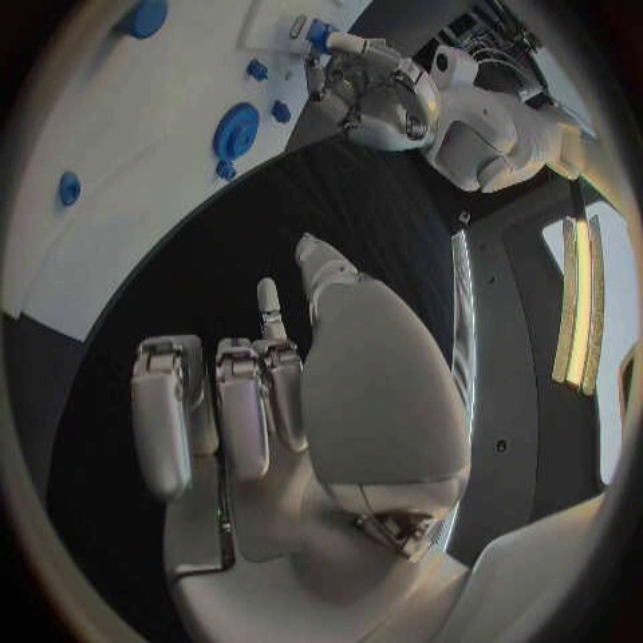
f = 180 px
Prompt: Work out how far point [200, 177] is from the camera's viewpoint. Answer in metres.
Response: 0.159

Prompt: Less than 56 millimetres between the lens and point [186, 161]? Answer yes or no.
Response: no

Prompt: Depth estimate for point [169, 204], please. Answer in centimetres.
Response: 14.1

